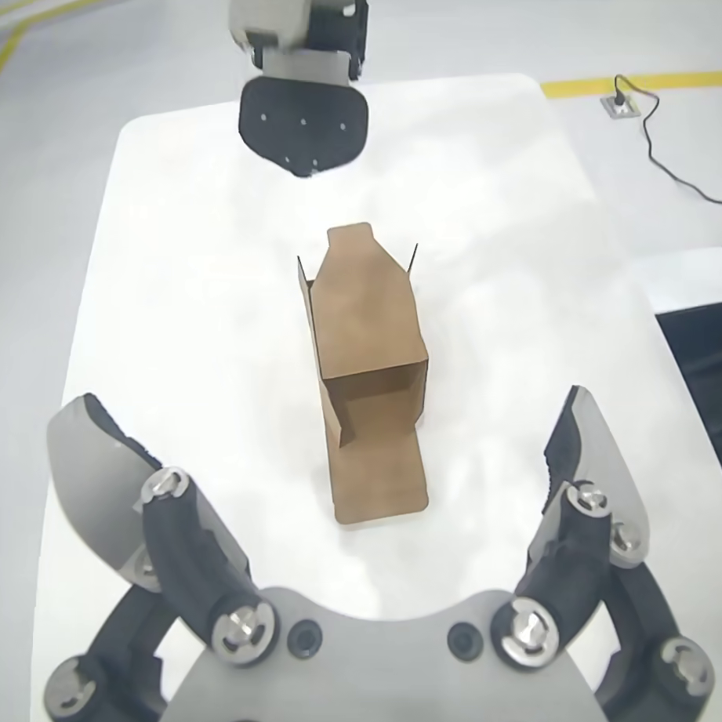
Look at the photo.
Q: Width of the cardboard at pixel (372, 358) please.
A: 3.1 in
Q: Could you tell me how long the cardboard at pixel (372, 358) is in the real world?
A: 9.7 in
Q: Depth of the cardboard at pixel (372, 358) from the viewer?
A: 10.8 in
